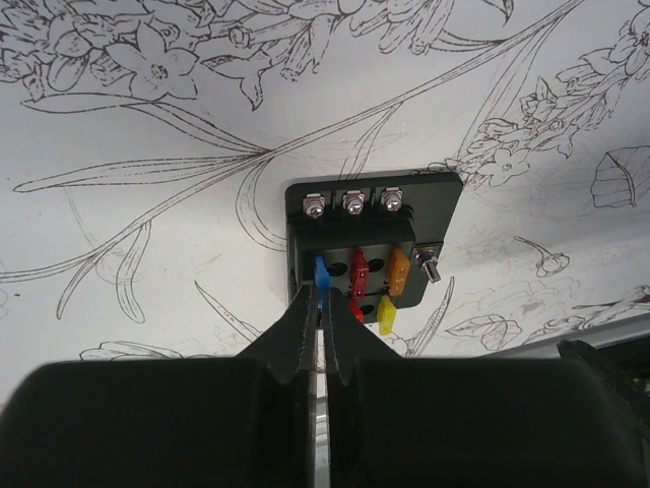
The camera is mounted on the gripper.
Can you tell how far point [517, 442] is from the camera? approx. 3 cm
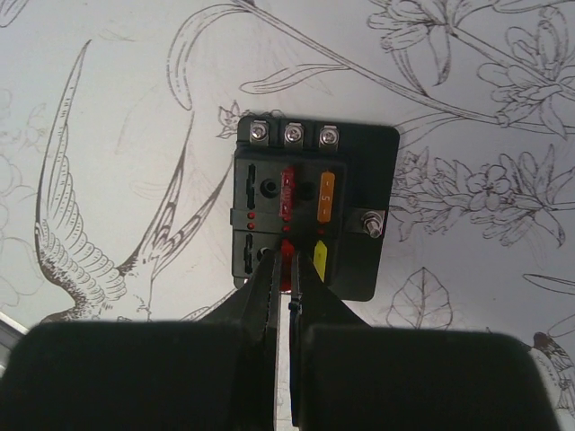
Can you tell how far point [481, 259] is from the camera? approx. 17 cm
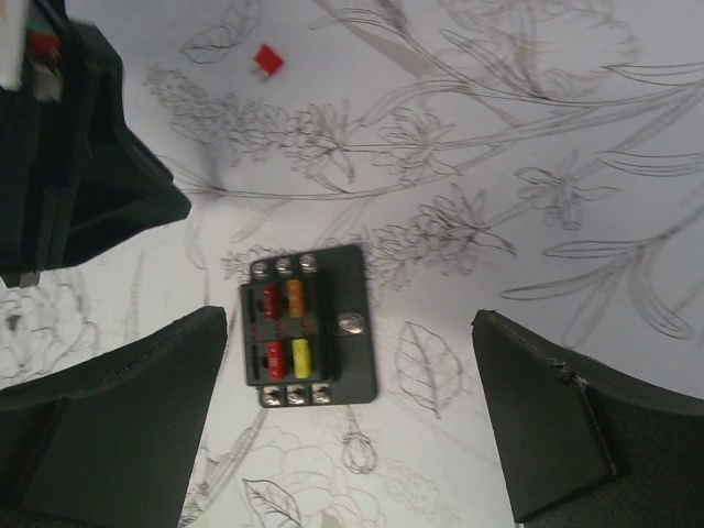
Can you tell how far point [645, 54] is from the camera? approx. 21 cm
